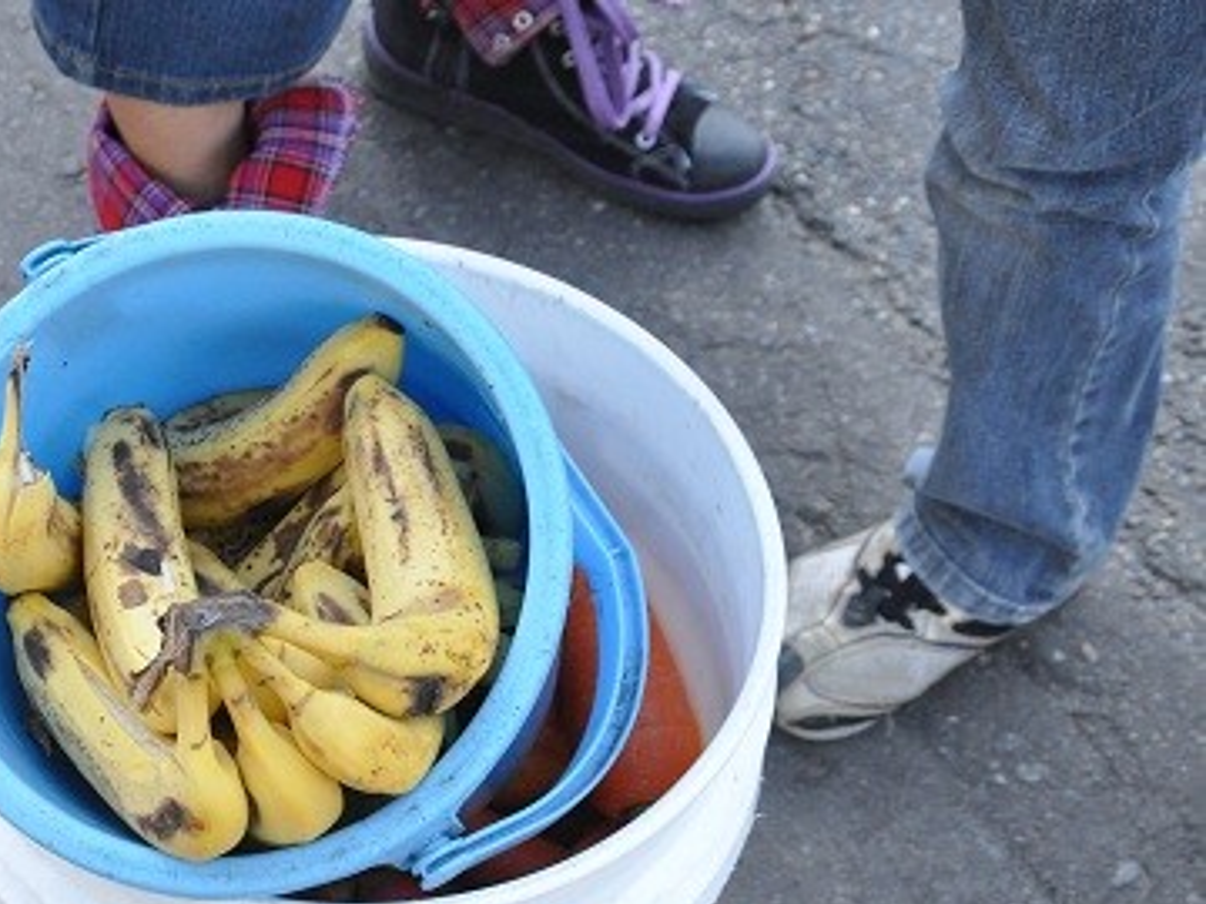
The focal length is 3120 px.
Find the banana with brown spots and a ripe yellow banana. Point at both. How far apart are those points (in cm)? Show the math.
Banana with brown spots: pixel (125, 744), depth ≈ 107.4 cm
Ripe yellow banana: pixel (396, 570), depth ≈ 111.6 cm
Difference across the image ≈ 11.1 cm
Depth difference = 111.6 − 107.4 = 4.2 cm
Distance = √(difference across the image² + depth difference²) = √(11.1² + 4.2²) = 11.9 cm
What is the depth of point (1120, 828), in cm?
146.3
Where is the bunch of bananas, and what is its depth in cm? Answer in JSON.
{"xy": [252, 597], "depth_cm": 103.7}
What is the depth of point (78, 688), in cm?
110.1
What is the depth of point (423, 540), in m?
1.124
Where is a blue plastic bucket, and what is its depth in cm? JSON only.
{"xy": [179, 359], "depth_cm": 123.9}
